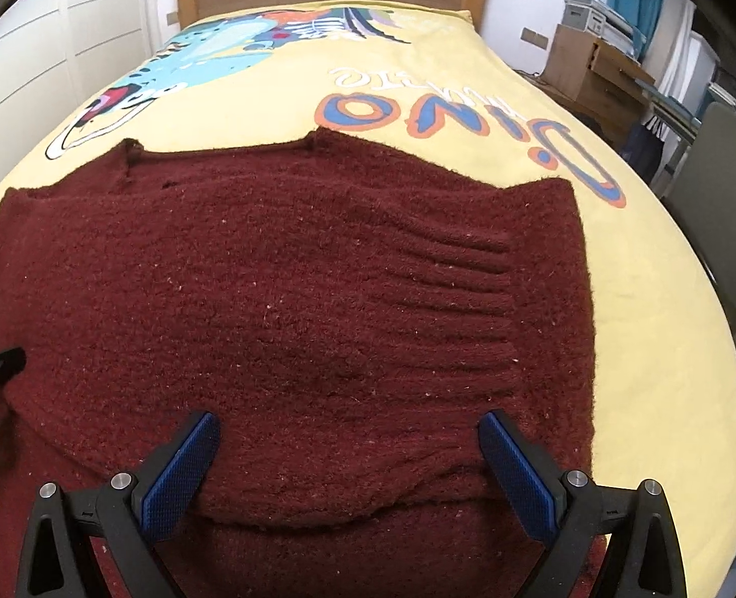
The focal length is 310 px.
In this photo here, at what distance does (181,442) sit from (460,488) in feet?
0.31

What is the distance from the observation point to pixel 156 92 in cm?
35.7

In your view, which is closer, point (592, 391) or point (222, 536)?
point (222, 536)

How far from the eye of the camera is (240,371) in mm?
102

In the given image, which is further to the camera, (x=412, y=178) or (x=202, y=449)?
(x=412, y=178)

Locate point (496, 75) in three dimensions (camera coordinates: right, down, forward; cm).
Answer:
(30.9, -53.5, 55.1)

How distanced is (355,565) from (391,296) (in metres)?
0.10

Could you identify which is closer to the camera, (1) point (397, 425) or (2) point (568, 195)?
(1) point (397, 425)

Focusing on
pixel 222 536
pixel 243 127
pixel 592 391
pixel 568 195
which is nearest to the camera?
pixel 222 536

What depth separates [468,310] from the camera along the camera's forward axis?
0.12 metres

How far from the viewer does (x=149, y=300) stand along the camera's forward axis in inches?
4.29

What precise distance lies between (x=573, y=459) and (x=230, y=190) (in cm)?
19.4

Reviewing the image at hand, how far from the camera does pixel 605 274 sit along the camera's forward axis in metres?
0.17

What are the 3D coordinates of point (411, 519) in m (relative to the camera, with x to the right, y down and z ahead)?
(0.016, 0.075, 0.087)

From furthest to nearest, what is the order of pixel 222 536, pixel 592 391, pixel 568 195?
pixel 568 195, pixel 592 391, pixel 222 536

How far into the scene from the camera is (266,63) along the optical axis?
415mm

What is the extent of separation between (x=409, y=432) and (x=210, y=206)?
0.433 ft

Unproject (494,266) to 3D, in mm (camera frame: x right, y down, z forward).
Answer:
(58, -15, 134)

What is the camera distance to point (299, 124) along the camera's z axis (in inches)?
9.22

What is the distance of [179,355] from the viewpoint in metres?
0.10

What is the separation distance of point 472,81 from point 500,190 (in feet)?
1.47

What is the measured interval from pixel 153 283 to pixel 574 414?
0.19 meters

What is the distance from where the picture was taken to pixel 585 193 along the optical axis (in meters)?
0.23
